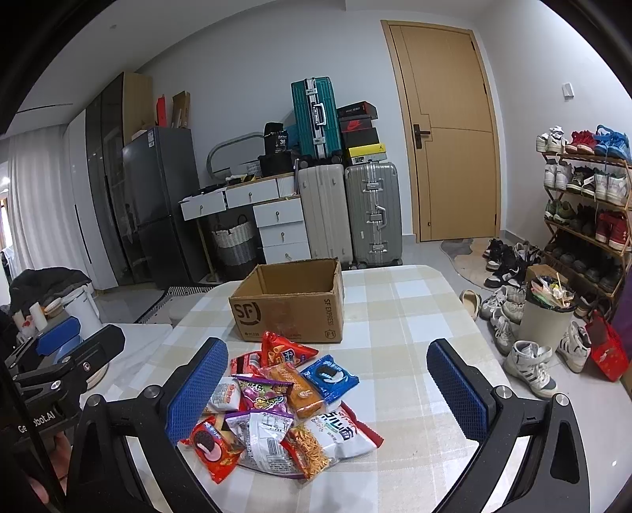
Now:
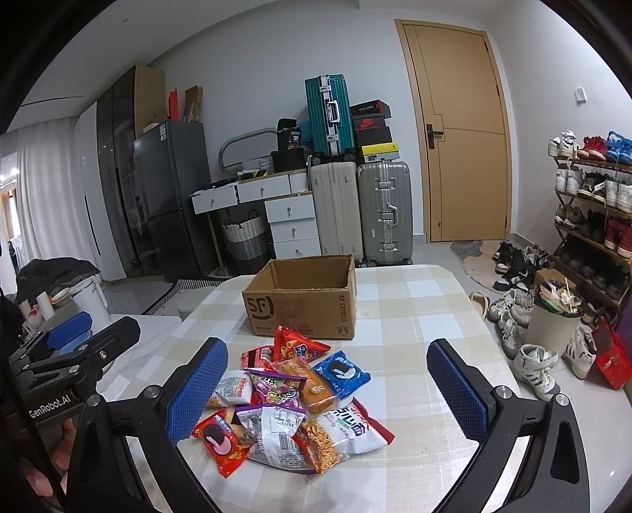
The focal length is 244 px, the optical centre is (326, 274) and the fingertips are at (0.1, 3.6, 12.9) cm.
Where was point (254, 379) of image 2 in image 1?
[242, 385]
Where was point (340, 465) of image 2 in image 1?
[332, 469]
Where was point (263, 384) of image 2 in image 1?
[251, 390]
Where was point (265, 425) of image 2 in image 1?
[253, 431]
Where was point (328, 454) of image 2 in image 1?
[316, 459]
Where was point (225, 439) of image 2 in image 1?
[215, 445]
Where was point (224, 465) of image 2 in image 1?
[216, 471]
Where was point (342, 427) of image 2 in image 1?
[330, 431]
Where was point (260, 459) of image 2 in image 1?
[250, 465]
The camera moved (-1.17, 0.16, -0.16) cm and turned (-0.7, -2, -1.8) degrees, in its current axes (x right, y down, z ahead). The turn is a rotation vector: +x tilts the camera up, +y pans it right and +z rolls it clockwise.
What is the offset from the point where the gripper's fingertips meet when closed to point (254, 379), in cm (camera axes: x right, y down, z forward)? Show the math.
Match in image 1: (242, 385)
Lens distortion: too large to triangulate
Depth by eye: about 32.0 cm
Right of the camera: about -10.6 cm
Down from the camera: about 15.3 cm
From the fingertips = (right, down, depth) - fingertips = (-10.6, 15.3, 32.0) - (0.1, 3.6, 12.9) = (-10.7, 11.7, 19.1) cm
If I closed now, would that point be between the fingertips? no
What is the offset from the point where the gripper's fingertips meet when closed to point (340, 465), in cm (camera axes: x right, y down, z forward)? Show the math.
Match in image 1: (332, 469)
Lens distortion: too large to triangulate
Depth by eye: about 23.5 cm
Right of the camera: about 1.7 cm
Down from the camera: about 24.0 cm
From the fingertips = (right, down, depth) - fingertips = (1.7, 24.0, 23.5) - (0.1, 3.6, 12.9) = (1.6, 20.4, 10.6) cm
If I closed now, would that point be between the fingertips? no
